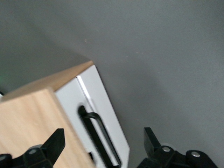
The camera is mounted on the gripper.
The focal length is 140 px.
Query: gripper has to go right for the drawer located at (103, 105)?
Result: Nope.
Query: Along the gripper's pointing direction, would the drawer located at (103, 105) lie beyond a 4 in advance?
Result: Yep.
